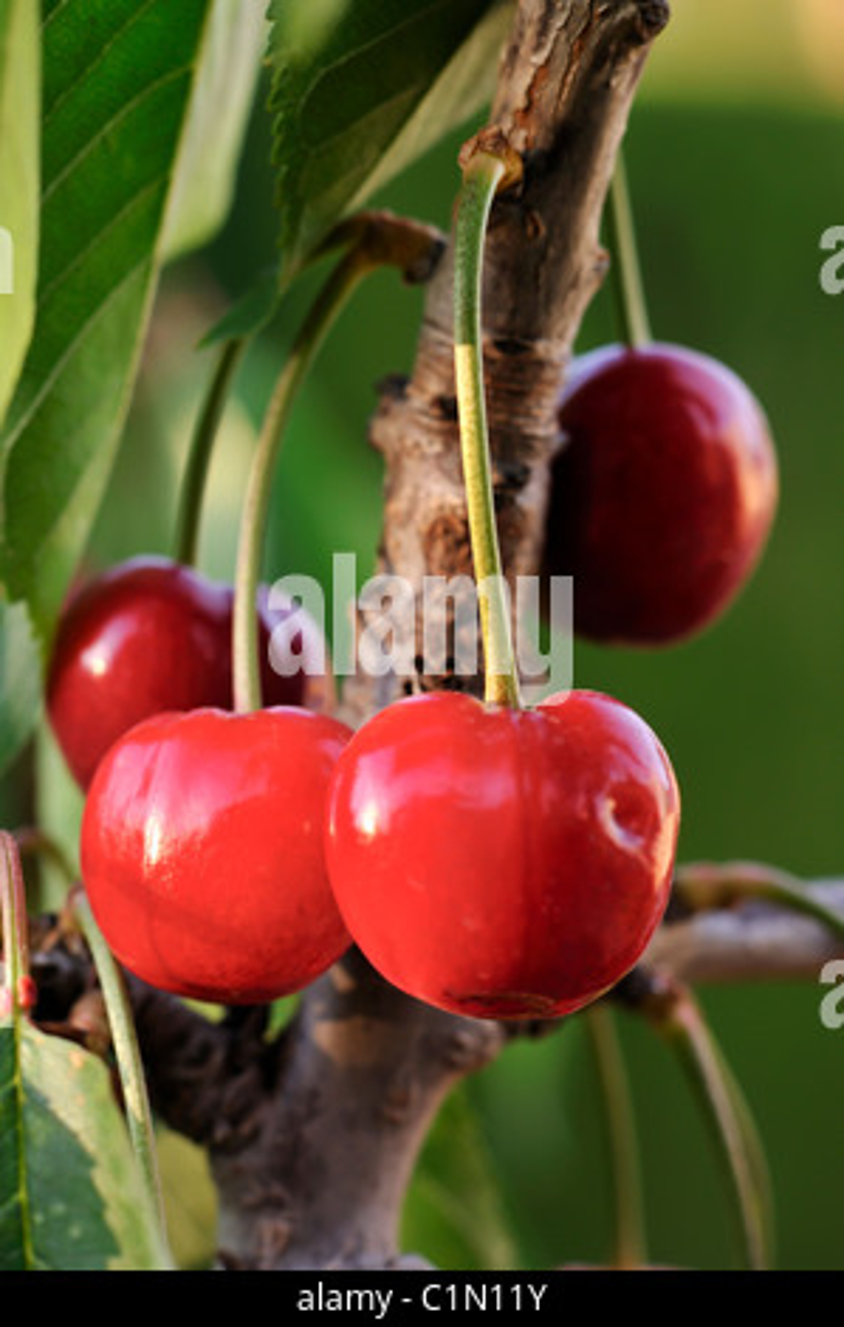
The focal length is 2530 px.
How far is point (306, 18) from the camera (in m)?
0.206
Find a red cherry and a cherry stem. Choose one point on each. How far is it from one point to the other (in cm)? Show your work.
Red cherry: at (503, 848), depth ≈ 17.7 cm
Cherry stem: at (472, 422), depth ≈ 18.4 cm
Difference across the image ≈ 3.1 cm
Depth difference = 18.4 − 17.7 = 0.7 cm
Total distance = √(difference across the image² + depth difference²) = √(3.1² + 0.7²) = 3.2 cm
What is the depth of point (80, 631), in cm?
23.9
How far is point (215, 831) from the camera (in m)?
0.195
